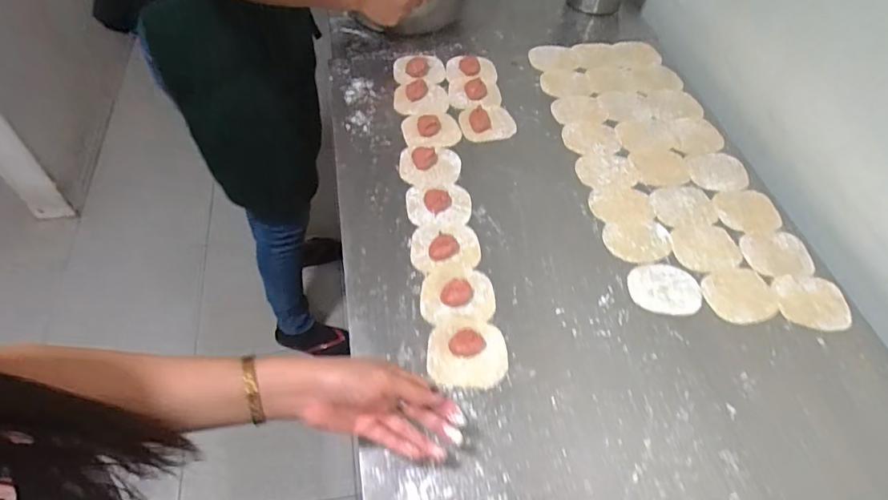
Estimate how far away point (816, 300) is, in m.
0.637
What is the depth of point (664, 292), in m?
0.642
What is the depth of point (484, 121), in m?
0.800
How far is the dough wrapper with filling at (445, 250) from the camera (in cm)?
65.9
